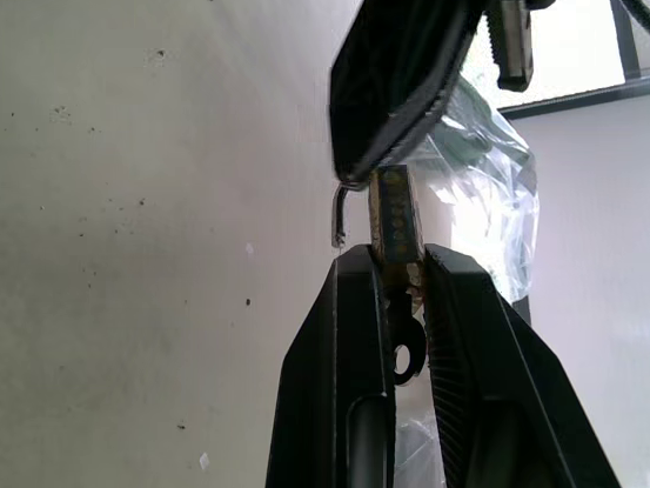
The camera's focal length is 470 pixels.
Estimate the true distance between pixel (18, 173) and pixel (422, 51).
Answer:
118mm.
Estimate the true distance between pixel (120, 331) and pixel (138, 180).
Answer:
57mm.
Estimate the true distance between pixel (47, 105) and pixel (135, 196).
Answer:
43mm.
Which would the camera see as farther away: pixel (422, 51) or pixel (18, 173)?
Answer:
Pixel (18, 173).
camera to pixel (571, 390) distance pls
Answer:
62mm.
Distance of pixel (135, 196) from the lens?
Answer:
174mm.
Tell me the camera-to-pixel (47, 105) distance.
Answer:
146mm.
